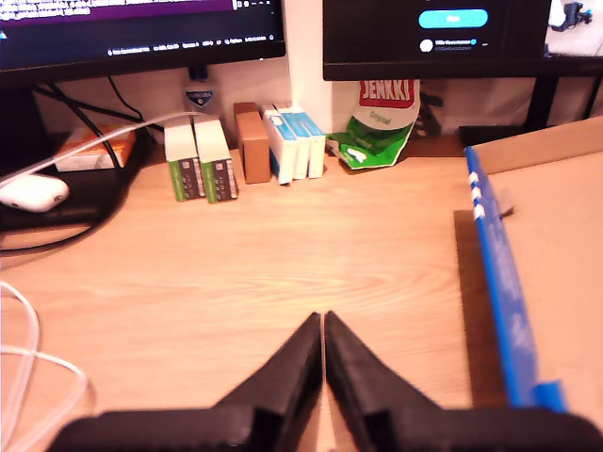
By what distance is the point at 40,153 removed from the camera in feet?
1.659

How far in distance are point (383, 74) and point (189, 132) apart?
0.230 meters

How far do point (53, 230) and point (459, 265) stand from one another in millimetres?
379

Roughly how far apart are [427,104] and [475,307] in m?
0.373

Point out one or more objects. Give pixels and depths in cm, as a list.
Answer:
- green bag [382,128]: 56.2 cm
- white case [34,190]: 41.9 cm

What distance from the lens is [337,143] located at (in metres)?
0.565

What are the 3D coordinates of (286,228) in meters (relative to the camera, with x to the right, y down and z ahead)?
(-0.025, -0.006, 0.413)

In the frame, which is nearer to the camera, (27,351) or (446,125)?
(27,351)

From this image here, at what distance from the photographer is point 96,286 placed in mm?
345

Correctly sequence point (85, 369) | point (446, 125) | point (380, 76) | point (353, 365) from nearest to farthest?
point (353, 365)
point (85, 369)
point (380, 76)
point (446, 125)

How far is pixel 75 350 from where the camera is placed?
0.288 m

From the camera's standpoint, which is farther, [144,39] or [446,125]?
[446,125]

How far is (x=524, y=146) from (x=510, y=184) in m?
0.034

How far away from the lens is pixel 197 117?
1.854ft

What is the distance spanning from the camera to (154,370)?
0.272 metres

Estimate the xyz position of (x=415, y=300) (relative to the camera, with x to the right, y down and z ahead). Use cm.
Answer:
(7.7, 5.0, 32.1)

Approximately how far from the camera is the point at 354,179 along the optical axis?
503 mm

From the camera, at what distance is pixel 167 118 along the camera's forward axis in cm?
55.2
